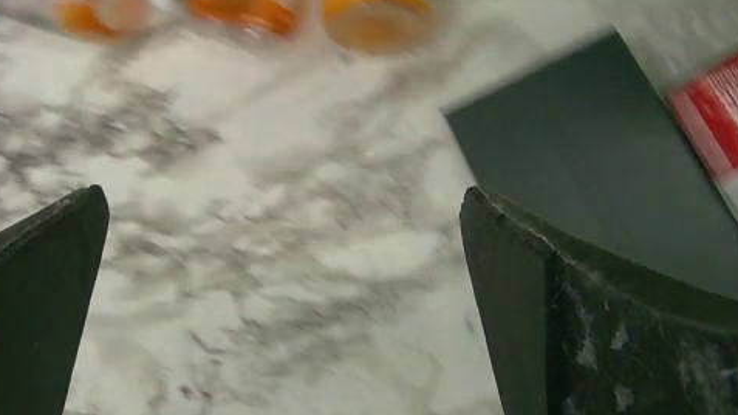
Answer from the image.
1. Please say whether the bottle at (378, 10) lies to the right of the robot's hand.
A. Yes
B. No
A
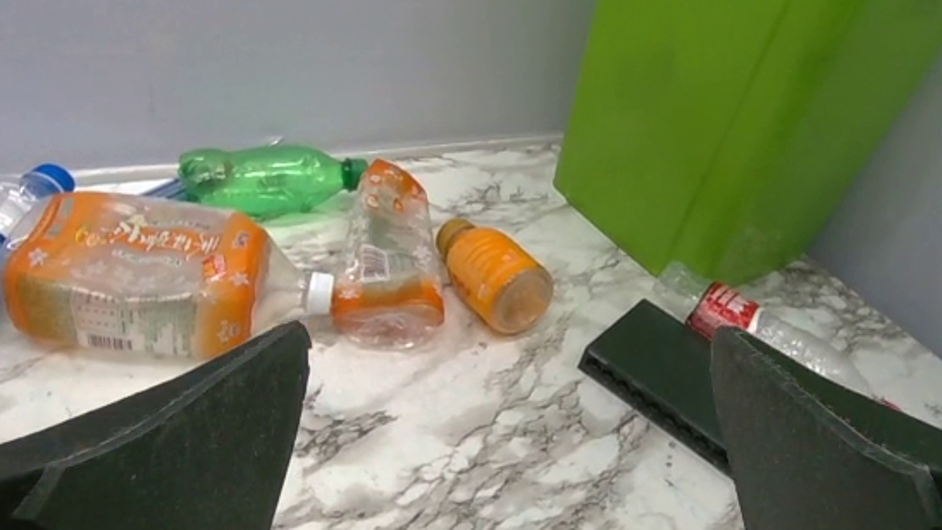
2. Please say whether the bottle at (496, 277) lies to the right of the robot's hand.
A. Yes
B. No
B
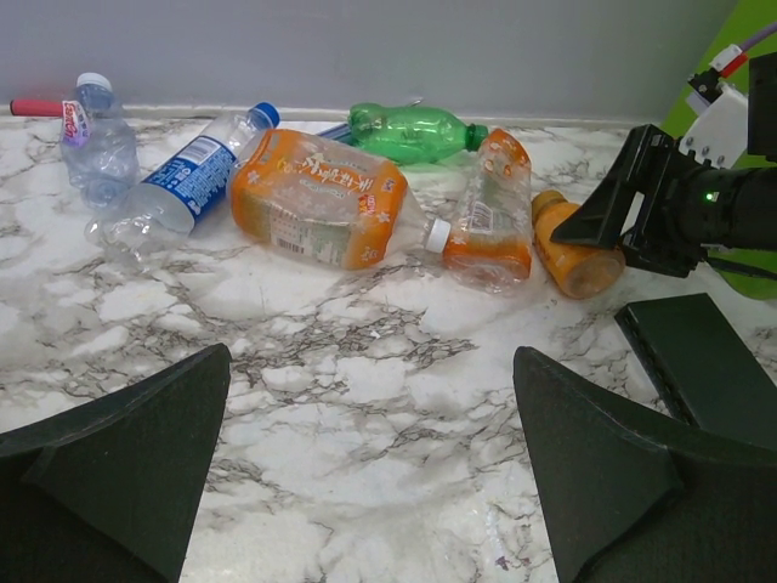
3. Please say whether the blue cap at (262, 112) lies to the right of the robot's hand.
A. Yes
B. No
B
